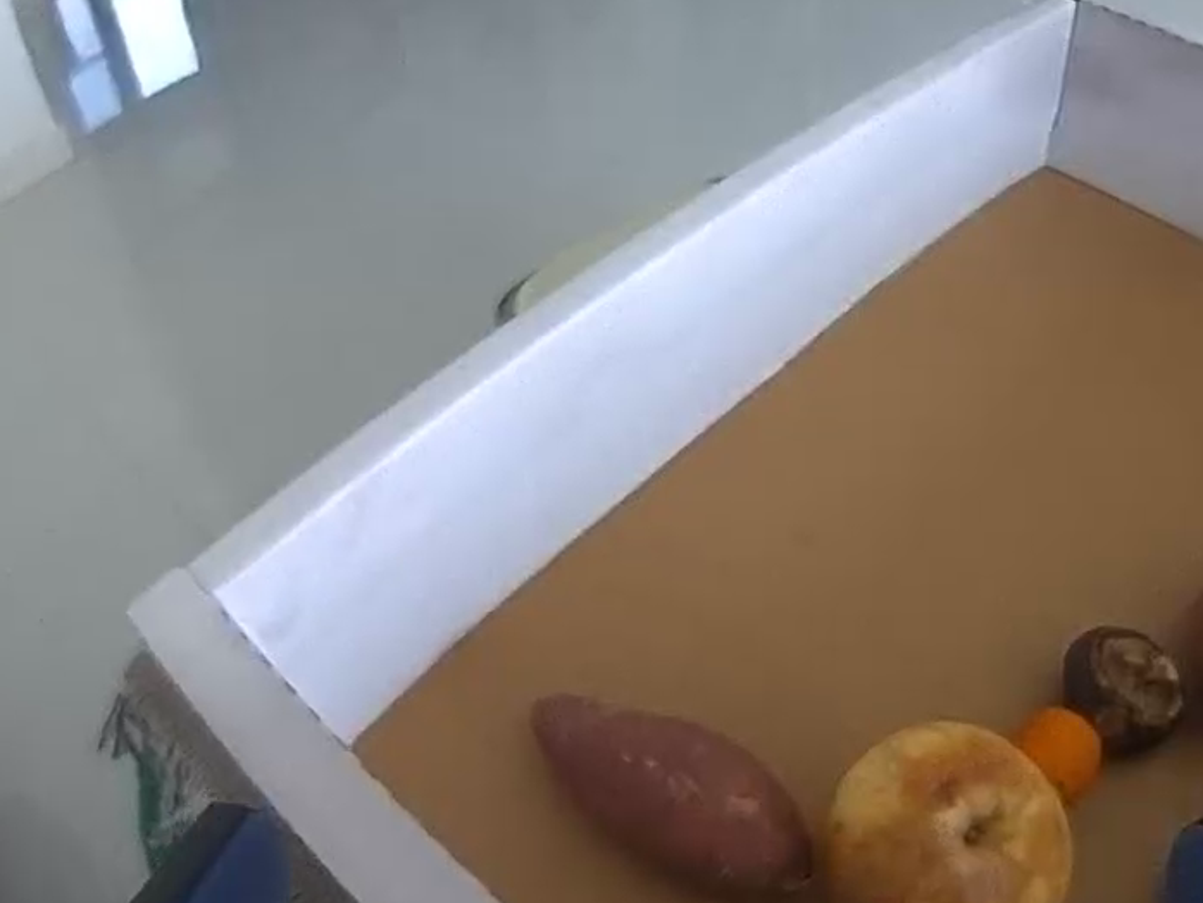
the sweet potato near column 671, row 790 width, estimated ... 40 millimetres
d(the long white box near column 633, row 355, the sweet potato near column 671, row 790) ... 135 millimetres
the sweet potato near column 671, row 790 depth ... 268 millimetres
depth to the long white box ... 329 millimetres
